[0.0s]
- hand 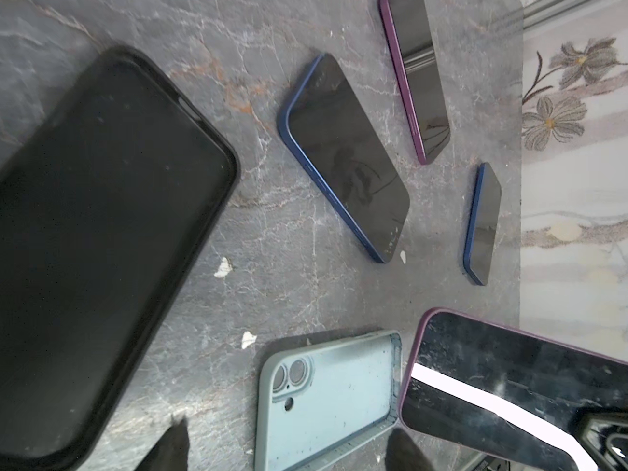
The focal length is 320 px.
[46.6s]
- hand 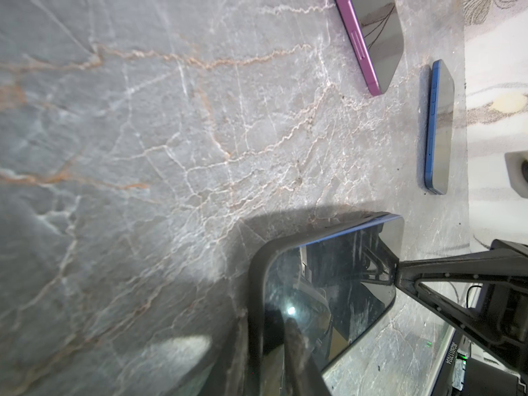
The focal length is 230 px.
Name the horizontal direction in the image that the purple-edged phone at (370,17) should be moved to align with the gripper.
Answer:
Left
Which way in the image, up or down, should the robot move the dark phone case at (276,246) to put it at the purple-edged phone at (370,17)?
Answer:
Up
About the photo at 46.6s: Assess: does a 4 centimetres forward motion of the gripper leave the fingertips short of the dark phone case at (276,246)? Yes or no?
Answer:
No
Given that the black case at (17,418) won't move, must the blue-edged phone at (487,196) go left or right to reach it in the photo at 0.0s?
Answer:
Left
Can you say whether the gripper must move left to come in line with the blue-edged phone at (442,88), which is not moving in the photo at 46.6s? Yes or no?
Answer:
No
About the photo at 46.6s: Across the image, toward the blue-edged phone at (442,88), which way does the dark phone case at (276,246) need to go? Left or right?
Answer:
Right
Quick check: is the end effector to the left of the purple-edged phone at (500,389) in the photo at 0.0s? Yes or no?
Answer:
Yes
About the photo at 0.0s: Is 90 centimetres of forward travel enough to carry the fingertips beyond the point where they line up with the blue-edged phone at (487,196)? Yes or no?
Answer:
Yes
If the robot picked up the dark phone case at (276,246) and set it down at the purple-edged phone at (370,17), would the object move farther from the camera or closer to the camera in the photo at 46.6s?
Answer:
Farther
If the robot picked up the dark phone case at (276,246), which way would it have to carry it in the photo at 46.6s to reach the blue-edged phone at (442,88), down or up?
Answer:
Up
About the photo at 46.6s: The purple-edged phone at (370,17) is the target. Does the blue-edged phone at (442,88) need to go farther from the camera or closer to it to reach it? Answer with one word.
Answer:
Closer
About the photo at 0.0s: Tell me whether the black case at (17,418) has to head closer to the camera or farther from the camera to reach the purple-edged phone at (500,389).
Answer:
Farther
